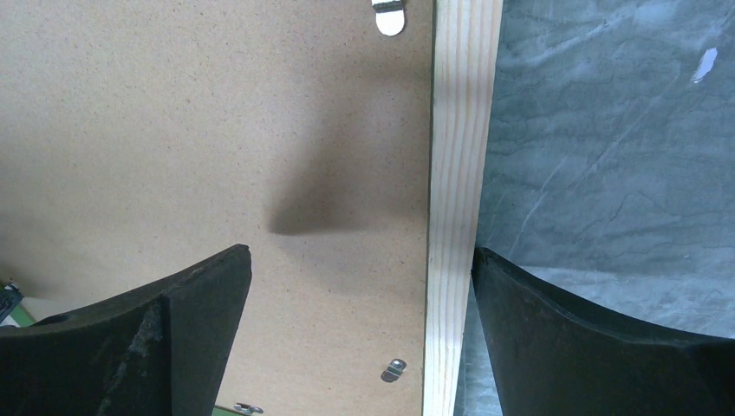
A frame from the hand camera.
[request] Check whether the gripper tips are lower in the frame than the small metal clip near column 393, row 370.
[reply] no
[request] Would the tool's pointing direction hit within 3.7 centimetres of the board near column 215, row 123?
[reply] no
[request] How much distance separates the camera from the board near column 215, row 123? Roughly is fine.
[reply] about 15 centimetres
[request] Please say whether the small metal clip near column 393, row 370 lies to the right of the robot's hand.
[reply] yes
